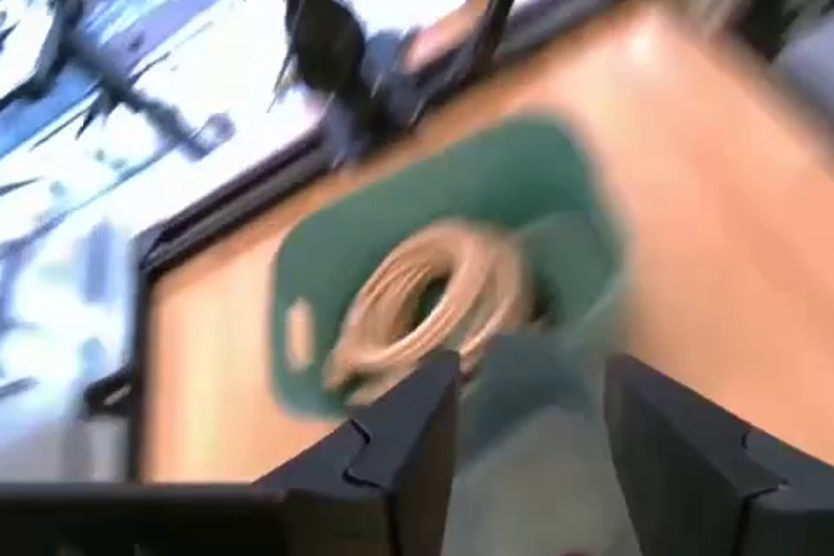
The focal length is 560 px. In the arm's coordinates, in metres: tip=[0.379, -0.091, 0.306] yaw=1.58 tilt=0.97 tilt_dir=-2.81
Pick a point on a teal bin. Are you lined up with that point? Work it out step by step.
Teal bin: pixel (509, 179)
Where the gripper would land if it went straight down: (705, 544)
Error right in the picture ≈ -0.096 m
Error up in the picture ≈ 0.283 m
Picture right, in the arm's axes = (cos(yaw), sin(yaw)) = (cos(1.58), sin(1.58)) = (-0.009, 1.000)
Picture up, in the arm's axes = (-sin(yaw), cos(yaw)) = (-1.000, -0.009)
Move = error right × picture right + error up × picture up = -0.096 × (-0.009, 1.000) + 0.283 × (-1.000, -0.009) = (-0.282, -0.099) m
New position = tip + move = (0.379, -0.091) + (-0.282, -0.099) = (0.097, -0.190) m
Length of the move = √((-0.282)² + (-0.099)²) = 0.299 m
Lined up (within 0.02 m)? 0.299 ≥ 0.02, so no
